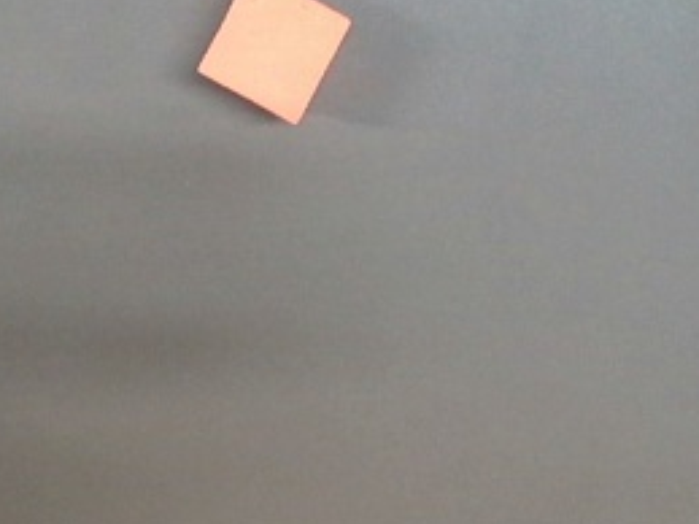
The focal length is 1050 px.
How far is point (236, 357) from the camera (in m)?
0.65
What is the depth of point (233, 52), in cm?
54.1
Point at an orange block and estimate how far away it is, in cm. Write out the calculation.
Position in the image: (279, 39)
Edges: (225, 19), (325, 72)
Apparent size = √((325 − 225)² + (72 − 19)²) = 113 px
Actual size ≈ 5.8 cm
Distance from the camera = focal length × actual size ÷ apparent size = 1050 × 5.8 ÷ 113 = 53.9 cm
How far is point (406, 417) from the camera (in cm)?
65.3
